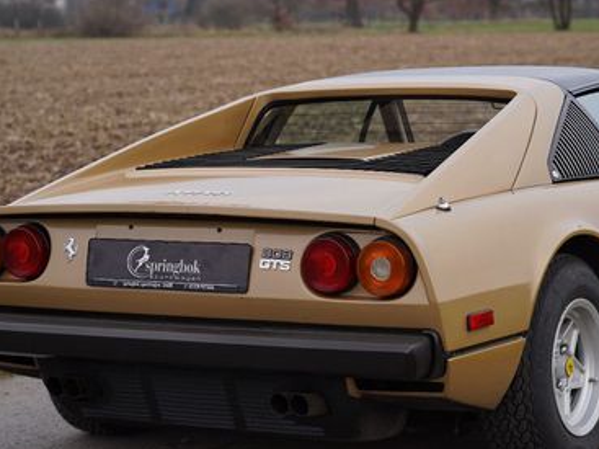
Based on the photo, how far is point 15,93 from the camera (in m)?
30.1

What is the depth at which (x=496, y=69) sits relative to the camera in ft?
18.0

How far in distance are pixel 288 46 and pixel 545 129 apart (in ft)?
182

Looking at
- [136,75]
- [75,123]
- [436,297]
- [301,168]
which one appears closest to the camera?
[436,297]

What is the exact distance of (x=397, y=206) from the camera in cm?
405

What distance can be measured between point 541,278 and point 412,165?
0.57 metres

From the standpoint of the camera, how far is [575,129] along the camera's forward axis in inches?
195

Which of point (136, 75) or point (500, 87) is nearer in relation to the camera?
point (500, 87)

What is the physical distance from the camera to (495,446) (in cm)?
434

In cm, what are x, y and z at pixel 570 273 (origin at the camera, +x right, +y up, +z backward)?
(81, -15, -444)

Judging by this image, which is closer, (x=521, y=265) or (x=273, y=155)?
(x=521, y=265)

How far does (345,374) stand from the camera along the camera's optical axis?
3.93 m

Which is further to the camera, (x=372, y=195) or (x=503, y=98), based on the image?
(x=503, y=98)

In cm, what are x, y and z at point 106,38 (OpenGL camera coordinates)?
(-995, 963, -7773)

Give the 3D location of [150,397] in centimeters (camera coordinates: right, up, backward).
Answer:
(-43, -50, -434)

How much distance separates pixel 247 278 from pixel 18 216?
861 millimetres

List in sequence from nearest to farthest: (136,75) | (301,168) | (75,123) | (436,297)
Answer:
(436,297) → (301,168) → (75,123) → (136,75)

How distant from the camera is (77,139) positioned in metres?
19.1

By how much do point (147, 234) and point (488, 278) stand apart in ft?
3.22

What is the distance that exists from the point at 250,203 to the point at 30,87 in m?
29.0

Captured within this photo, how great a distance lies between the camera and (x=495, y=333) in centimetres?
408

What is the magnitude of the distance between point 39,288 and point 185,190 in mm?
509

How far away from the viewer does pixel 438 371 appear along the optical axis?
3.92 metres
